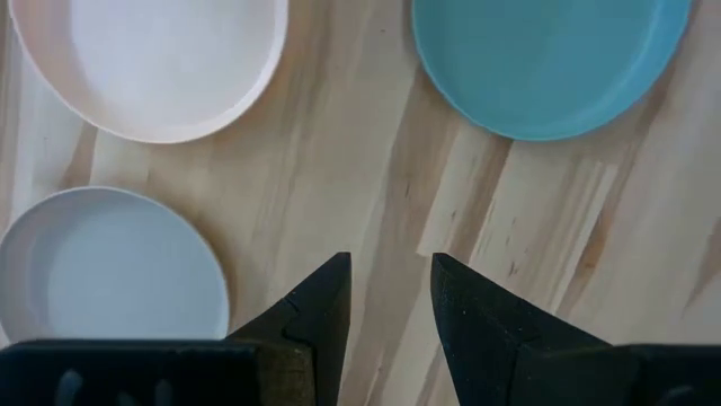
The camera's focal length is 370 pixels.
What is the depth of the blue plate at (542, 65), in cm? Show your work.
True size ≈ 16.6 cm
Opposite edges: (426, 70), (661, 70)
Size in the image = 661 - 426 = 235 px
Depth = focal length · true size / size in the image = 370 · 16.6 / 235 = 26.1 cm
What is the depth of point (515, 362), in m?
0.061
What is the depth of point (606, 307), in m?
0.310
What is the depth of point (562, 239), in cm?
29.8
